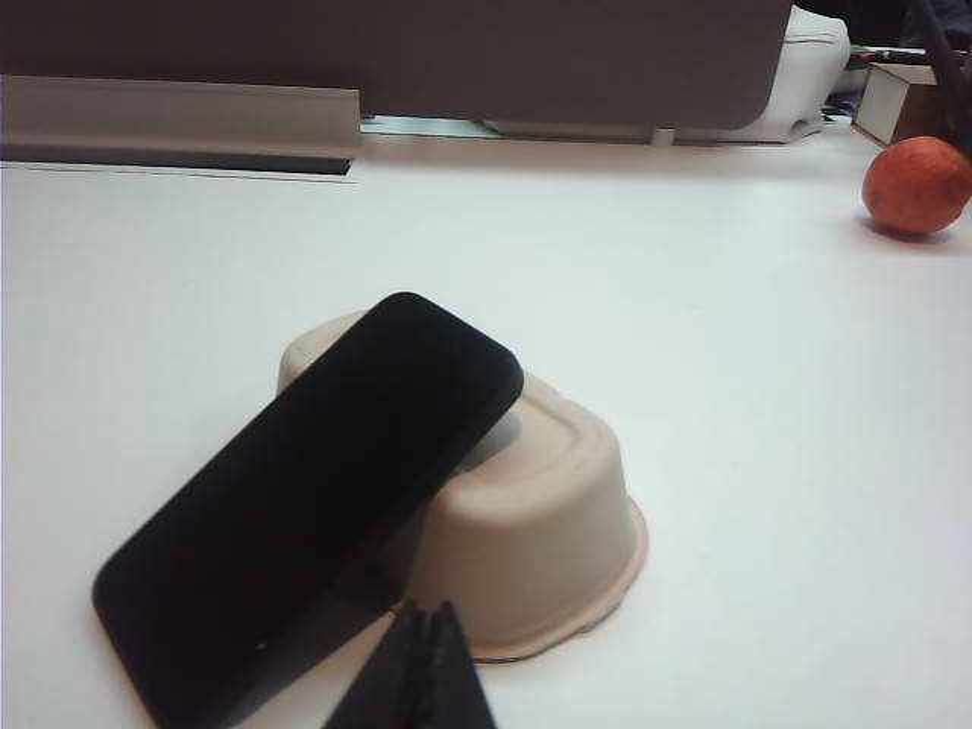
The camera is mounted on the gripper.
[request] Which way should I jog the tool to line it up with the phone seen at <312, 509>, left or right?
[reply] left
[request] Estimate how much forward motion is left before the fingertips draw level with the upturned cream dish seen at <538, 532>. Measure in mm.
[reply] 106
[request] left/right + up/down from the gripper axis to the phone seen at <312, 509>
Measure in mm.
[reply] 55 left; 84 down
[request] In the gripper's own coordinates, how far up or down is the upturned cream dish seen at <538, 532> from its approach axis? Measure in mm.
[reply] 88 down
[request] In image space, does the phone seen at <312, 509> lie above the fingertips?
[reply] Yes.
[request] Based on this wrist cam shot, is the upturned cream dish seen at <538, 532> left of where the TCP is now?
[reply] No.
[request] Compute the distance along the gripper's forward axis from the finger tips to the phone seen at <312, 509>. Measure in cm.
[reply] 11
